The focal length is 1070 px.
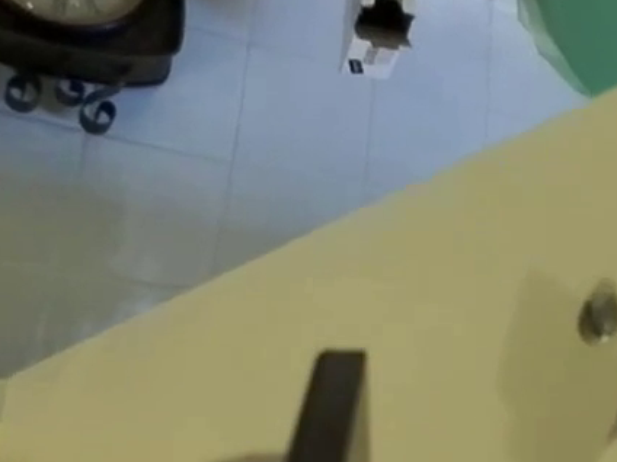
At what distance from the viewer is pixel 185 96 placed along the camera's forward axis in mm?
876

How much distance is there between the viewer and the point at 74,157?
2.715ft

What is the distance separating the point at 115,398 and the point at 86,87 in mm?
505

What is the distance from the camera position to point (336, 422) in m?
0.134

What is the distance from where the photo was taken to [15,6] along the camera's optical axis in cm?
79.9

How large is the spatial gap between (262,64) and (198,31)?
0.057 m

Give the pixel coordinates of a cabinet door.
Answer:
(453, 223)

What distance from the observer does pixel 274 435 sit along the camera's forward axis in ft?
0.860

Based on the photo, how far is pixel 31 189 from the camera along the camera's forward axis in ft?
2.655

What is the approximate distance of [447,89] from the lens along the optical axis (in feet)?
3.160

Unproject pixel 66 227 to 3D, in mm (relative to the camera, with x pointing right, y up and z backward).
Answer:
(-173, 2, -808)

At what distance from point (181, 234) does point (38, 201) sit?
10.4 centimetres

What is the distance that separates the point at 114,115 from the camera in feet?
2.720

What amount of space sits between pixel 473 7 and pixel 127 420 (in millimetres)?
742

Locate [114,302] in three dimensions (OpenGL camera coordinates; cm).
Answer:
(-13.8, -5.3, -80.0)
